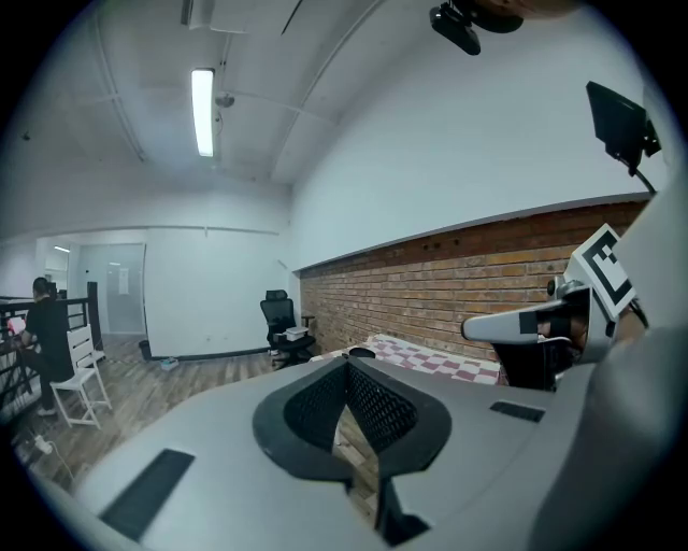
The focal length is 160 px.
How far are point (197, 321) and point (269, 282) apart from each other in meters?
1.35

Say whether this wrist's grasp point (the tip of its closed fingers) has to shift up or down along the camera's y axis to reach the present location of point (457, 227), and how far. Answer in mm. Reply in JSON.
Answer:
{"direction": "up", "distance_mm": 299}

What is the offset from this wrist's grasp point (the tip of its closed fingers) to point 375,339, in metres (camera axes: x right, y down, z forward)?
(0.227, 0.402, 1.019)

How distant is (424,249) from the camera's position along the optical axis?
94.8 cm

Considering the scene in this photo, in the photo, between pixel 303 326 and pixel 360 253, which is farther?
pixel 303 326

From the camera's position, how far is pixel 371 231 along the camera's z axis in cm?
114.3

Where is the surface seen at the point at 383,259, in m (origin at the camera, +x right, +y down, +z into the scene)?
(0.308, -0.134, 1.235)

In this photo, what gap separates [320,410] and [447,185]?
37.63 inches

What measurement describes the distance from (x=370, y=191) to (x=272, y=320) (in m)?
2.01

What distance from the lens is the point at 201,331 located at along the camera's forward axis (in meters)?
2.01

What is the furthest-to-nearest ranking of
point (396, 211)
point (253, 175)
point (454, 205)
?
point (253, 175)
point (396, 211)
point (454, 205)

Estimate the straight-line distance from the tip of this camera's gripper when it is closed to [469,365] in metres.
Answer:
0.86

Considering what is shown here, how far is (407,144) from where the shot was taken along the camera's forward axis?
82.5cm

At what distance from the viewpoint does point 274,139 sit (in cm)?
183.0

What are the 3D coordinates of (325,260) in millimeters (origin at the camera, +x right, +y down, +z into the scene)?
(-198, -176, 1748)

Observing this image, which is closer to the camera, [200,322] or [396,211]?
[396,211]

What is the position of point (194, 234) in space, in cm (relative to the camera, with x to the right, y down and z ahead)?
(-238.5, -68.9, 201.2)

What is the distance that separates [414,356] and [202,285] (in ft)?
9.55

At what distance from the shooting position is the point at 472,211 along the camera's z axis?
0.58 meters

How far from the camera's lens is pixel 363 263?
1424 mm

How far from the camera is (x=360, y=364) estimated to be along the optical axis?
97mm

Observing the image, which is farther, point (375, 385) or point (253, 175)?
point (253, 175)

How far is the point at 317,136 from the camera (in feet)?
5.84

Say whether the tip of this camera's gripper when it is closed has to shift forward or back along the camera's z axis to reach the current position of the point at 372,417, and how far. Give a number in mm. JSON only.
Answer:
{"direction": "back", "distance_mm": 35}

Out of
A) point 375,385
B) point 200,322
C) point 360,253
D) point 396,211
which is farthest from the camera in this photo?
point 200,322

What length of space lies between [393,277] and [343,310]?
2.396 ft

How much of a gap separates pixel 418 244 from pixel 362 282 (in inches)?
23.82
